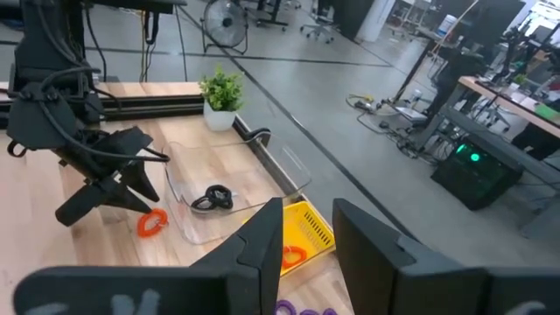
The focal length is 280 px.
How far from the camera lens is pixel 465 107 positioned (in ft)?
9.81

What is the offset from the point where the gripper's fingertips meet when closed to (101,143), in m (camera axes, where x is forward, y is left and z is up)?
(0.298, 0.270, 0.040)

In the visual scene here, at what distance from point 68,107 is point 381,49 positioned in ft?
20.24

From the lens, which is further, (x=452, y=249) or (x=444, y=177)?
(x=444, y=177)

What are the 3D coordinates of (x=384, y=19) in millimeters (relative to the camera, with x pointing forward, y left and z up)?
(5486, -2019, 2713)

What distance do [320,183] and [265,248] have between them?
6.995ft

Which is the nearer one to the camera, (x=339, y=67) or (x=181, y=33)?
(x=181, y=33)

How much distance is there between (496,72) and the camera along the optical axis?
291.3 cm

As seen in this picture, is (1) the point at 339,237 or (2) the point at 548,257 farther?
(2) the point at 548,257

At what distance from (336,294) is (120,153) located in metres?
0.42

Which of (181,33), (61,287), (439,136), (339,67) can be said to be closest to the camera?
(61,287)

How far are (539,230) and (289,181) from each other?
2.95 meters

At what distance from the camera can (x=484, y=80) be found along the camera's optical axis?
2.62m

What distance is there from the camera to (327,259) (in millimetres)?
554

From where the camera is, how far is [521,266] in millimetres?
2111

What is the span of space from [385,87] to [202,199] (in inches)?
168.40

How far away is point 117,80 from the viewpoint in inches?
94.95

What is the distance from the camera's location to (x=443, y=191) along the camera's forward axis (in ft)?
8.51

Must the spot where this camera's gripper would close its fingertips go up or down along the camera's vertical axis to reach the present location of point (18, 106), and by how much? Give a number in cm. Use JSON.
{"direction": "up", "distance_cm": 7.7}

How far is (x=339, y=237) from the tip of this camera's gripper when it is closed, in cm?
1.8

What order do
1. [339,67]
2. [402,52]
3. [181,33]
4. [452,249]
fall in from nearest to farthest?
[452,249], [181,33], [339,67], [402,52]

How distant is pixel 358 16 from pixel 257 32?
2.21 m

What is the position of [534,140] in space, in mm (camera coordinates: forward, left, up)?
(3101, -2798, 206)

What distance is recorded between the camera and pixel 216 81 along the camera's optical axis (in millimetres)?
672

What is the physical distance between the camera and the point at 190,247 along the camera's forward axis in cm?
48.6

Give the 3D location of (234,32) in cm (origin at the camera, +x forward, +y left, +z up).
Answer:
(346.1, 56.2, 154.6)

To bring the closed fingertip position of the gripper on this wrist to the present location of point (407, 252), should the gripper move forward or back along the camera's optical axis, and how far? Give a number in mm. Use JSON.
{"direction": "back", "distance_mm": 45}
